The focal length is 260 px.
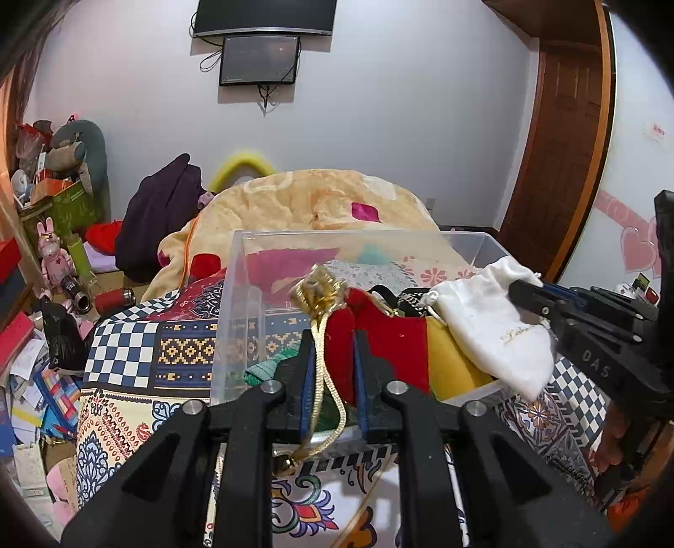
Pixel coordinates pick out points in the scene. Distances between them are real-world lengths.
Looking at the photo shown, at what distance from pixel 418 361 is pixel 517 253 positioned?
2.357 m

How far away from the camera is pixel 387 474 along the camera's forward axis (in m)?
0.129

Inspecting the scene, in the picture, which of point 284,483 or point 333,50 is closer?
point 284,483

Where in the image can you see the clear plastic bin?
(236, 270)

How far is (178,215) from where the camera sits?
0.617 meters

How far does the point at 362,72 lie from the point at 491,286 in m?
1.513

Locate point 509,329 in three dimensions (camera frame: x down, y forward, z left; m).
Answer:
(0.035, 0.132, -0.106)

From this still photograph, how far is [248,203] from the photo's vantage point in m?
0.671

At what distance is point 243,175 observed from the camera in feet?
4.384

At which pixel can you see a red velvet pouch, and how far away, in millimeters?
(392, 337), 134 millimeters

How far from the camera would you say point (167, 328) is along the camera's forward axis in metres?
0.197

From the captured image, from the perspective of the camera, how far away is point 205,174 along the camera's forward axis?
4.189 ft

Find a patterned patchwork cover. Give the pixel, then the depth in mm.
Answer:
[135, 350], 173 mm

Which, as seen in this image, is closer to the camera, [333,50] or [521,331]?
[521,331]

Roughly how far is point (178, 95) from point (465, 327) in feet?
5.197

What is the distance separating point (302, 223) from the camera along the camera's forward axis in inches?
26.05

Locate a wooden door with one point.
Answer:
(560, 148)

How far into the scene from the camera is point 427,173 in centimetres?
165.9

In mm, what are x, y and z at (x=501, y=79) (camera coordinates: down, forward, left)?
(-1498, 1281, -1279)

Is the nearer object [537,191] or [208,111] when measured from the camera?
[208,111]

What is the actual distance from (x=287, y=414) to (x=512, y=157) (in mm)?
2516
